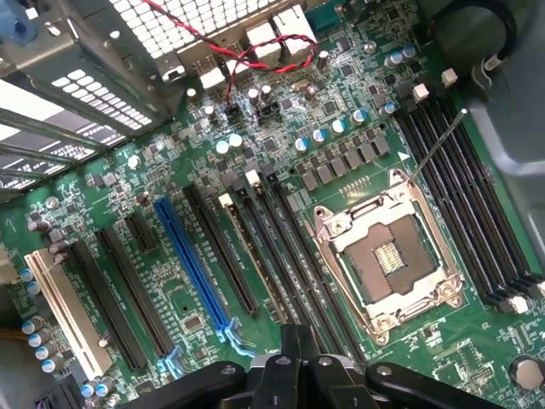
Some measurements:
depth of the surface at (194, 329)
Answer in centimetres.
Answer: 22.0
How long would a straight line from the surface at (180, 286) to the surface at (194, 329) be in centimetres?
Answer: 3.0
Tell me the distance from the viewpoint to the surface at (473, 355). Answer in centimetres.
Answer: 22.7
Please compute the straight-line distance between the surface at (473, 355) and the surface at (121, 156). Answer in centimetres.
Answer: 27.1
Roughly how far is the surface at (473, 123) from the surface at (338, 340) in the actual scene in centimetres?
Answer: 17.1
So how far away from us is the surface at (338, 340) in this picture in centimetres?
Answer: 22.1
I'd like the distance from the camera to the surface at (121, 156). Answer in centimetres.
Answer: 21.6
